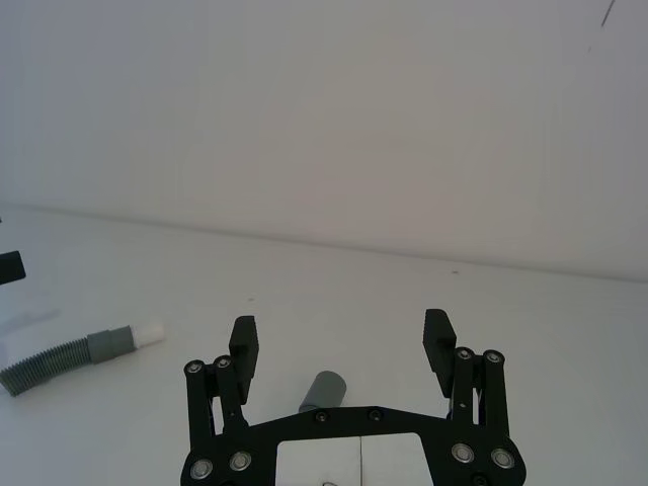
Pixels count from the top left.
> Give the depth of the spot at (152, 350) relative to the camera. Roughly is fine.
Around 16 in.
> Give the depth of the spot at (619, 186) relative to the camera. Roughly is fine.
Around 21 in.
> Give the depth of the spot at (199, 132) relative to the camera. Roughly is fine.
Around 23 in.
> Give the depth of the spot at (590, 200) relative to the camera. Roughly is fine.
Around 21 in.
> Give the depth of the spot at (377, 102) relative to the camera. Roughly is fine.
Around 20 in.
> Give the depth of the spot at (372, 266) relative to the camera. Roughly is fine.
Around 21 in.
